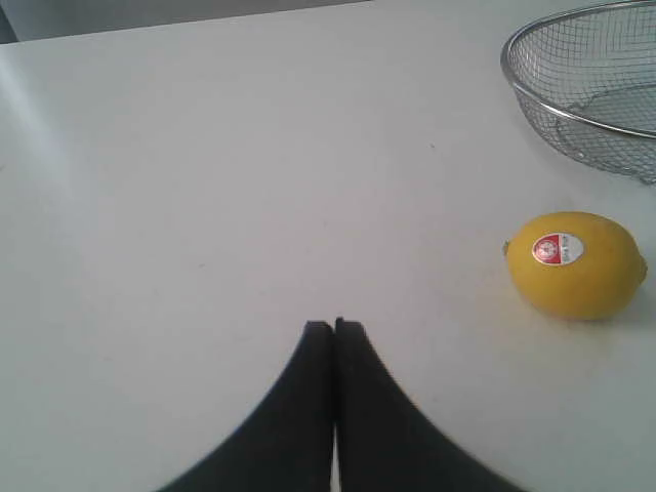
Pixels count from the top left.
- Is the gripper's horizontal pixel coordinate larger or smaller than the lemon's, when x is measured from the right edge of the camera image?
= larger
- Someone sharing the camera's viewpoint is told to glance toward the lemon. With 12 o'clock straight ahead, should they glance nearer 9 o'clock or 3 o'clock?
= 3 o'clock
